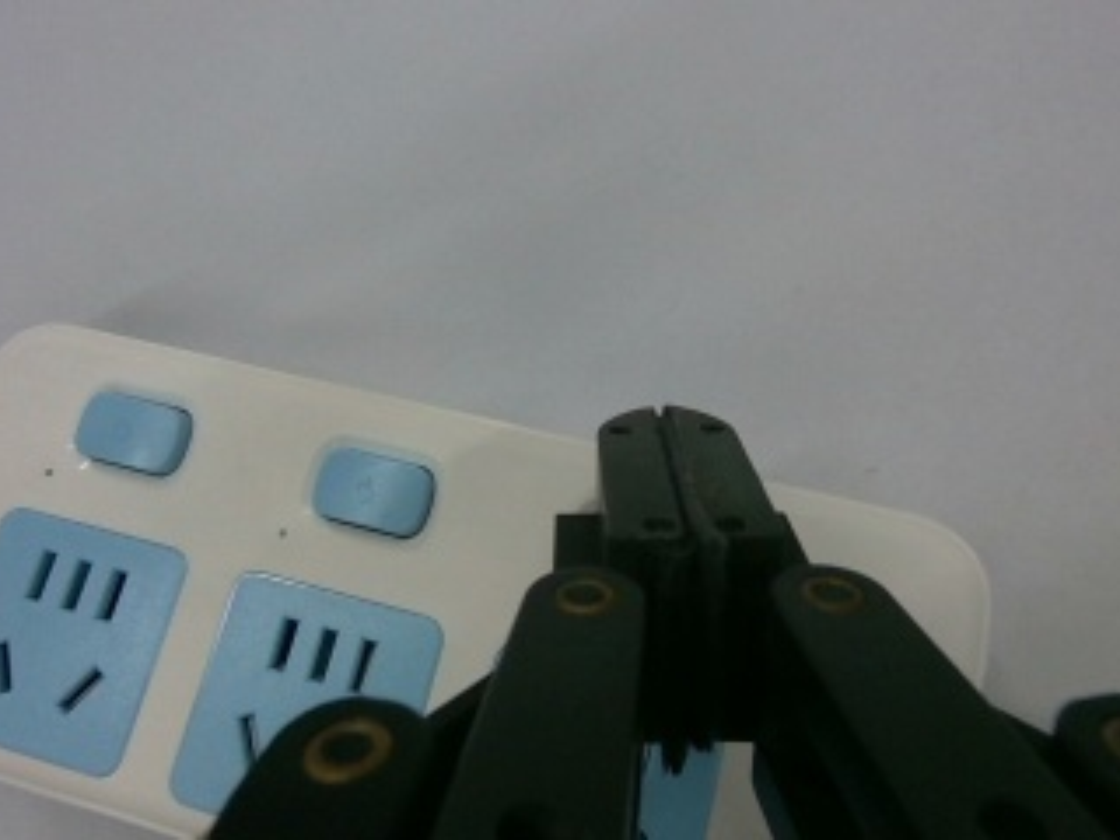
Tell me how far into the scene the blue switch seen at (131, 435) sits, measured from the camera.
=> About 4.8 inches.
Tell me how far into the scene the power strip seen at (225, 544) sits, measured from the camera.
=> About 4.6 inches.
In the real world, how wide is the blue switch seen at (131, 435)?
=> About 0.4 inches.
